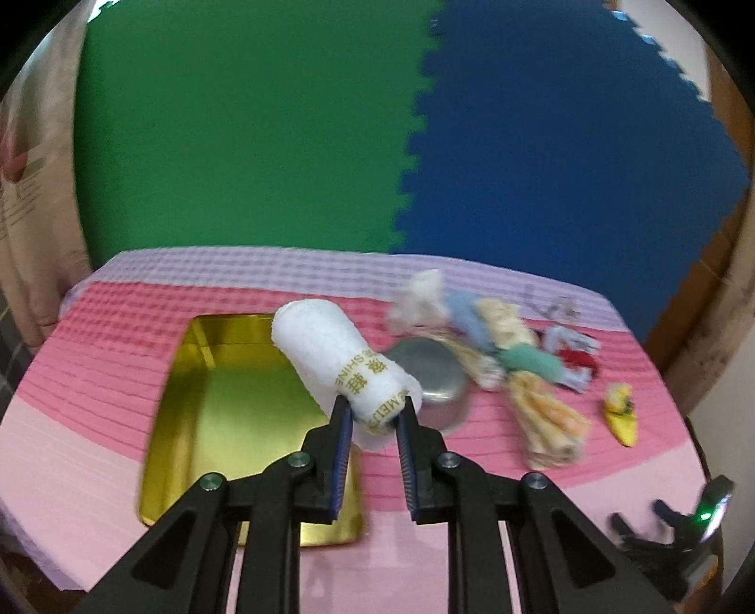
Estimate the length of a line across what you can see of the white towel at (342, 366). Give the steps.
Physical size ≈ 3.9 cm
Endpoints: (313, 398), (366, 342)
Size in pixels = √((366 − 313)² + (398 − 342)²) = 77 px
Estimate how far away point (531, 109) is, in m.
0.34
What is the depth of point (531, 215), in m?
0.49
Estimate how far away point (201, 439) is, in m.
0.24
